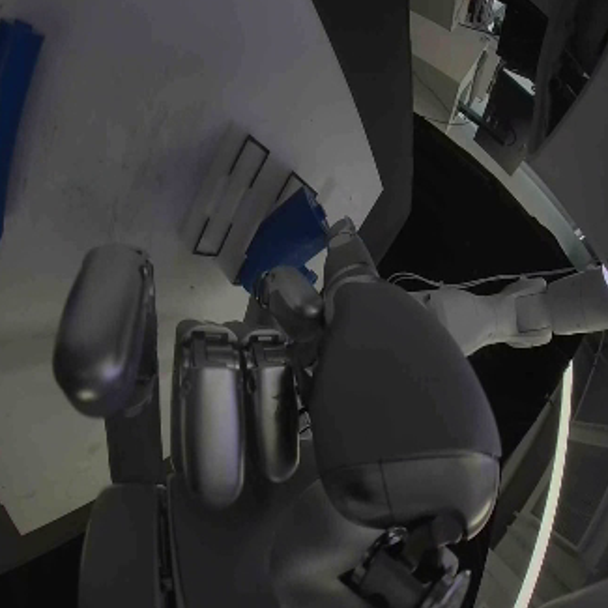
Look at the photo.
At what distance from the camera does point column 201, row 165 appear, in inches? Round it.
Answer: 4
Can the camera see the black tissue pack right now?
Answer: no
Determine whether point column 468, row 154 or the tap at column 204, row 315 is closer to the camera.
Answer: not in frame
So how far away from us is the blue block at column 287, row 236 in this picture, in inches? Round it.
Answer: 5
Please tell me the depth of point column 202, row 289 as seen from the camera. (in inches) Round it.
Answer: 6
